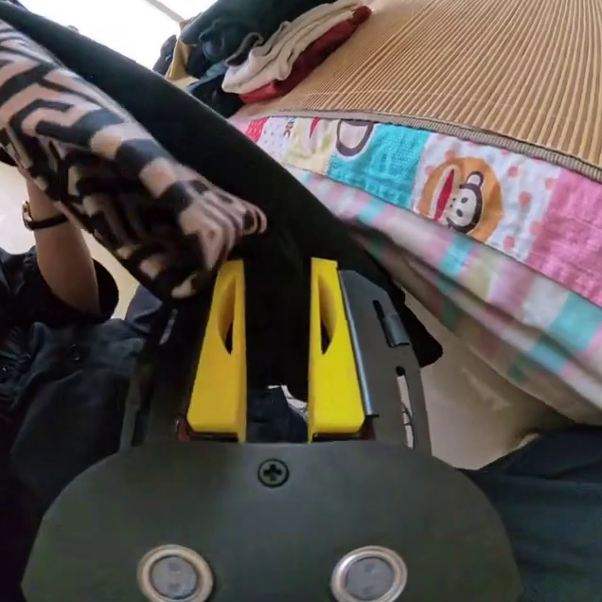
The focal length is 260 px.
Which one is more distant from the lens: the spot at pixel (x=488, y=119) or the spot at pixel (x=382, y=218)? Answer in a sentence.
=> Checking the spot at pixel (x=488, y=119) against the spot at pixel (x=382, y=218), the farther from the camera turns out to be the spot at pixel (x=382, y=218).
Compare the spot at pixel (x=401, y=218) with the spot at pixel (x=198, y=380): which one is closer to the camera? Answer in a sentence.
=> Of the spot at pixel (x=401, y=218) and the spot at pixel (x=198, y=380), the one in front from the camera's view is the spot at pixel (x=198, y=380).
From where this photo was taken, how far away is the spot at pixel (x=340, y=158)? Roughly is fine. Answer in a sentence.
=> Measured from the camera, the spot at pixel (x=340, y=158) is 32 cm away.
